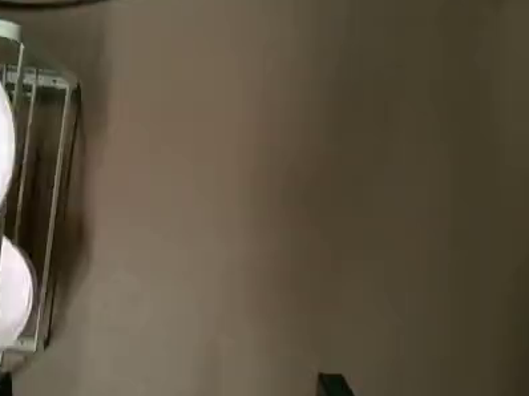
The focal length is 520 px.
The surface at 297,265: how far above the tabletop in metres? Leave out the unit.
0.000
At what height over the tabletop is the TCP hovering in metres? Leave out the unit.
0.416
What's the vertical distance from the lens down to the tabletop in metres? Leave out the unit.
0.571
